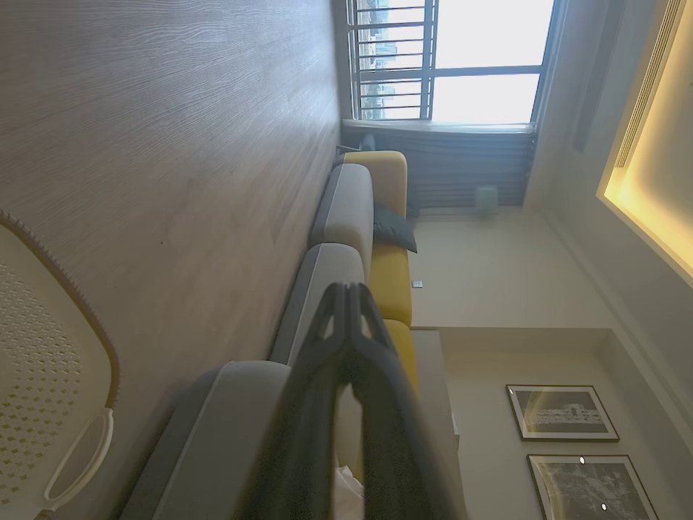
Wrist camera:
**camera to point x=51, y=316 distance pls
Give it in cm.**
40.9

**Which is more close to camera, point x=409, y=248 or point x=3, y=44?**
point x=3, y=44

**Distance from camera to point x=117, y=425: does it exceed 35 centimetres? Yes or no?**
Yes

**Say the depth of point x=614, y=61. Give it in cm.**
310.1

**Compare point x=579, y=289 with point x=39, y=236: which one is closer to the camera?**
point x=39, y=236

